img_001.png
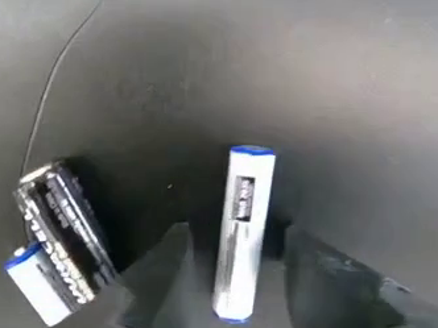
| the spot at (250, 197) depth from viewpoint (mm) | 100 |
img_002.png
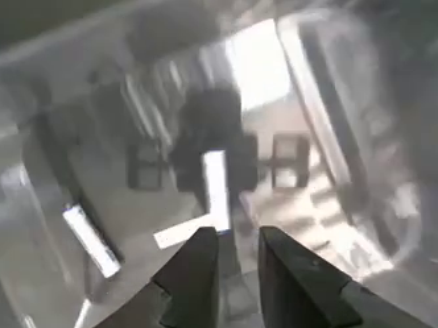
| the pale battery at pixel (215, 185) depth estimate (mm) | 231 |
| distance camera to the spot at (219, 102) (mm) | 226 |
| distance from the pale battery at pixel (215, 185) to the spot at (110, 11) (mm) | 107 |
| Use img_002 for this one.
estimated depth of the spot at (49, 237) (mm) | 233 |
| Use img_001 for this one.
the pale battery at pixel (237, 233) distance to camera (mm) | 101 |
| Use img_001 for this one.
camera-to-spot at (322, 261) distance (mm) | 84 |
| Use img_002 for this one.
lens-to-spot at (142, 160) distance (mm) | 229 |
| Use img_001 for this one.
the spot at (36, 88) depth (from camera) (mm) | 94 |
